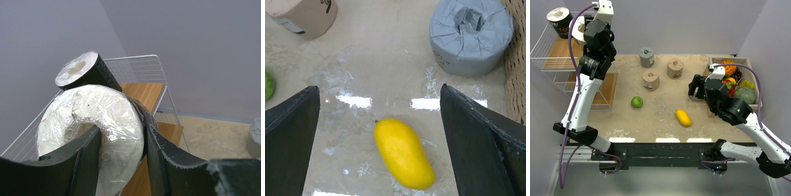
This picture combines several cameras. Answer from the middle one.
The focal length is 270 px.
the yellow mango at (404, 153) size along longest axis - 113mm
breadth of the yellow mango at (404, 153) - 62mm
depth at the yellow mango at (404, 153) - 387mm
